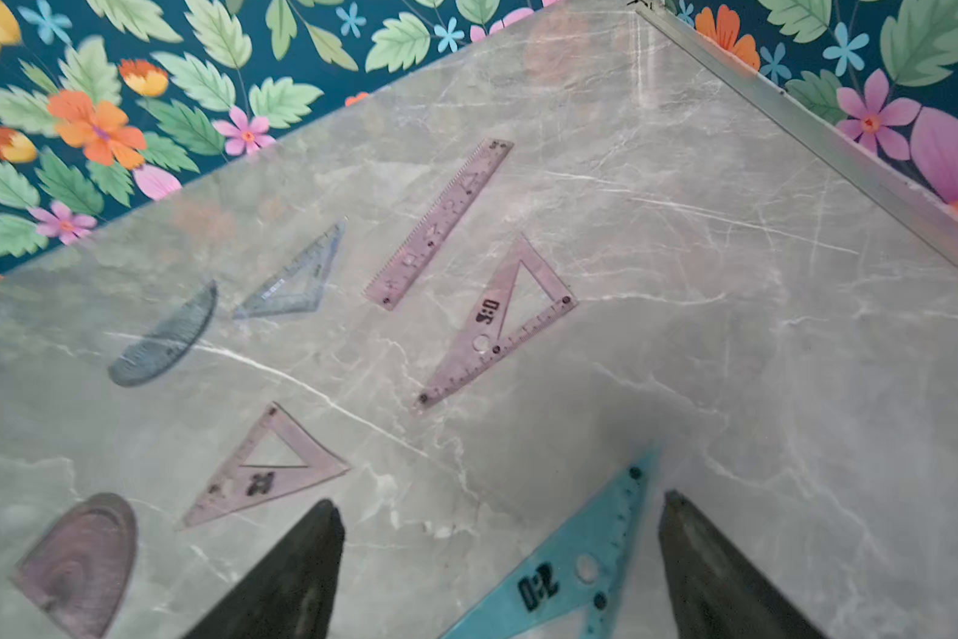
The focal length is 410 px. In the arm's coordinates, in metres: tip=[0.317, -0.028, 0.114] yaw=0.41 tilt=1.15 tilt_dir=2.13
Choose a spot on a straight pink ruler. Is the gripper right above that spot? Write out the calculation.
Straight pink ruler: at (436, 227)
Spot straight below the gripper: (569, 569)
Gap right in the picture ≈ -0.075 m
Gap up in the picture ≈ 0.204 m
Picture right, in the arm's axes = (cos(yaw), sin(yaw)) = (cos(0.41), sin(0.41)) = (0.917, 0.399)
Picture up, in the arm's axes = (-sin(yaw), cos(yaw)) = (-0.399, 0.917)
Move = gap right × picture right + gap up × picture up = -0.075 × (0.917, 0.399) + 0.204 × (-0.399, 0.917) = (-0.150, 0.157) m
Target = tip + move = (0.317, -0.028) + (-0.150, 0.157) = (0.167, 0.129) m
Distance to move = √((-0.150)² + 0.157²) = 0.217 m
Lined up (within 0.02 m)? 0.217 ≥ 0.02, so no
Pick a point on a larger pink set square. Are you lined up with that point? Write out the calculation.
Larger pink set square: at (483, 328)
Spot straight below the gripper: (569, 569)
Gap right in the picture ≈ -0.037 m
Gap up in the picture ≈ 0.115 m
Picture right, in the arm's axes = (cos(yaw), sin(yaw)) = (cos(0.41), sin(0.41)) = (0.917, 0.399)
Picture up, in the arm's axes = (-sin(yaw), cos(yaw)) = (-0.399, 0.917)
Move = gap right × picture right + gap up × picture up = -0.037 × (0.917, 0.399) + 0.115 × (-0.399, 0.917) = (-0.080, 0.091) m
Target = tip + move = (0.317, -0.028) + (-0.080, 0.091) = (0.237, 0.063) m
Distance to move = √((-0.080)² + 0.091²) = 0.121 m
Lined up (within 0.02 m)? 0.121 ≥ 0.02, so no
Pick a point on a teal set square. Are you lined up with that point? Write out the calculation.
Teal set square: at (613, 520)
Spot straight below the gripper: (569, 569)
Gap right in the picture ≈ 0.021 m
Gap up in the picture ≈ 0.016 m
Picture right, in the arm's axes = (cos(yaw), sin(yaw)) = (cos(0.41), sin(0.41)) = (0.917, 0.399)
Picture up, in the arm's axes = (-sin(yaw), cos(yaw)) = (-0.399, 0.917)
Move = gap right × picture right + gap up × picture up = 0.021 × (0.917, 0.399) + 0.016 × (-0.399, 0.917) = (0.013, 0.023) m
Target = tip + move = (0.317, -0.028) + (0.013, 0.023) = (0.330, -0.005) m
Distance to move = √(0.013² + 0.023²) = 0.026 m
Lined up (within 0.02 m)? 0.026 ≥ 0.02, so no
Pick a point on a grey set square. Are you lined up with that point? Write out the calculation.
Grey set square: at (281, 303)
Spot straight below the gripper: (569, 569)
Gap right in the picture ≈ -0.202 m
Gap up in the picture ≈ 0.165 m
Picture right, in the arm's axes = (cos(yaw), sin(yaw)) = (cos(0.41), sin(0.41)) = (0.917, 0.399)
Picture up, in the arm's axes = (-sin(yaw), cos(yaw)) = (-0.399, 0.917)
Move = gap right × picture right + gap up × picture up = -0.202 × (0.917, 0.399) + 0.165 × (-0.399, 0.917) = (-0.251, 0.071) m
Target = tip + move = (0.317, -0.028) + (-0.251, 0.071) = (0.066, 0.043) m
Distance to move = √((-0.251)² + 0.071²) = 0.261 m
Lined up (within 0.02 m)? 0.261 ≥ 0.02, so no
